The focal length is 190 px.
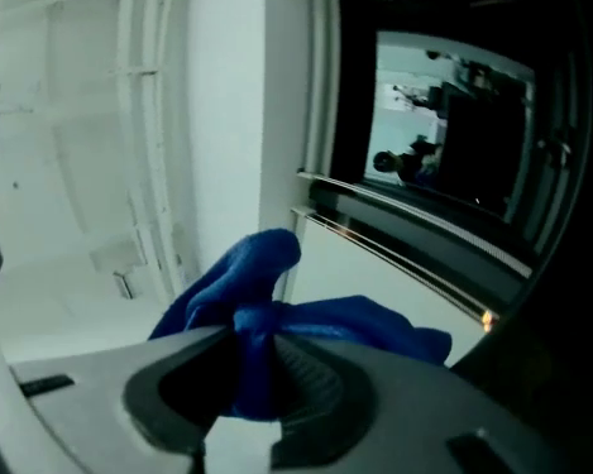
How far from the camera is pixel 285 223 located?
2.399 ft

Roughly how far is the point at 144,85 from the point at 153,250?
125.1cm

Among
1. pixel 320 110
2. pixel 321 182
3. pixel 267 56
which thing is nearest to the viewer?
pixel 267 56

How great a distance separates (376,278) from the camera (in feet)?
1.770

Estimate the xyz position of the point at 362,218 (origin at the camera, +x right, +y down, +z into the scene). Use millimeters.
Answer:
(215, -60, 619)

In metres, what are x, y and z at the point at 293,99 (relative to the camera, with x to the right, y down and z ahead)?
(0.007, -0.433, 0.526)

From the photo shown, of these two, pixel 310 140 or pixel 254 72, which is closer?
pixel 254 72

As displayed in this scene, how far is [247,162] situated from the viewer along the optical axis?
0.614m

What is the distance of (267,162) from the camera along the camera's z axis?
1.859ft

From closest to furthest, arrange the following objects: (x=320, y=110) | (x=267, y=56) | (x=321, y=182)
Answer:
(x=267, y=56)
(x=320, y=110)
(x=321, y=182)

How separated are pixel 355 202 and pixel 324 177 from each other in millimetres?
132

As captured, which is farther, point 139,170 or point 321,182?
point 139,170

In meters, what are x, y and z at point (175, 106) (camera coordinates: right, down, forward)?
(-0.877, -1.003, 1.077)

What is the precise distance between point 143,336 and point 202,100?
190.7 centimetres

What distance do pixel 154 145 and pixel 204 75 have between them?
598mm

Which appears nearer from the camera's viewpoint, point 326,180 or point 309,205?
point 326,180

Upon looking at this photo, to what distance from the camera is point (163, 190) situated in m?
1.143

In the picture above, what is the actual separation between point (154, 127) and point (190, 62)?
20.01 inches

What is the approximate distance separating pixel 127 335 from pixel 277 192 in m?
1.843

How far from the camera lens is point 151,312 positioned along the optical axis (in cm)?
146.7

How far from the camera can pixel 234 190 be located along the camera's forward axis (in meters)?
0.739

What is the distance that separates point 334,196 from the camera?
67.9 centimetres

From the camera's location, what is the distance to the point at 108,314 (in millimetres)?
1252
